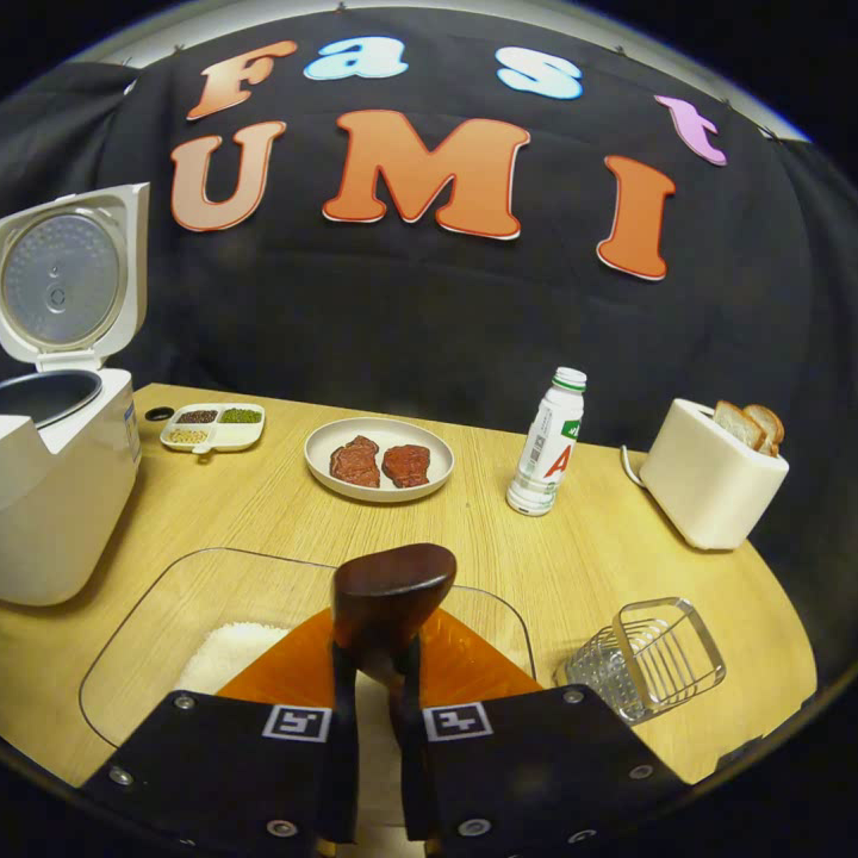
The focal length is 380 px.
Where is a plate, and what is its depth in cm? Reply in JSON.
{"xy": [395, 433], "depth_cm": 57.8}
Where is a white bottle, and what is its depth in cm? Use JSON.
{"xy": [558, 418], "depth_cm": 37.3}
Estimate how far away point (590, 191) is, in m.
0.466
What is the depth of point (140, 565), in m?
0.295
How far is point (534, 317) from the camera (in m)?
0.614
